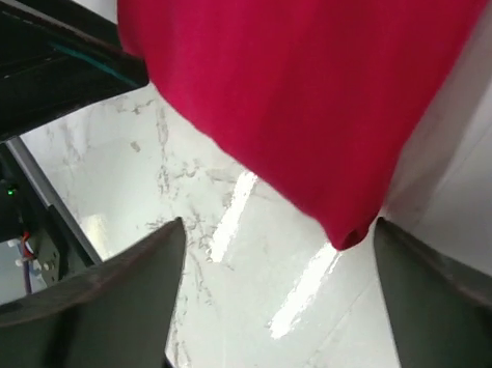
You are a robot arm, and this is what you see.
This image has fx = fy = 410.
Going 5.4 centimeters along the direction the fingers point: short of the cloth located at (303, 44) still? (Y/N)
N
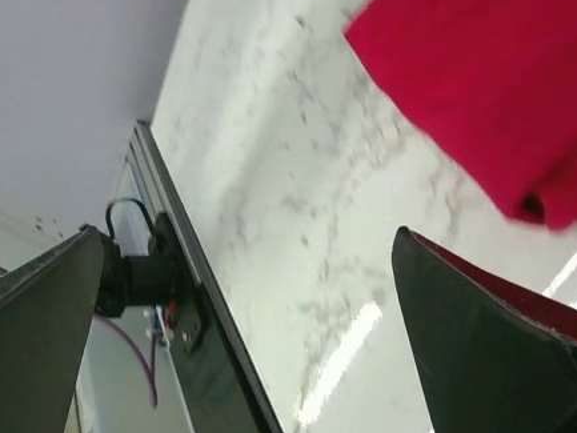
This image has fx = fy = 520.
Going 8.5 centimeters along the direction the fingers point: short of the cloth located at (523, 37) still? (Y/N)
Y
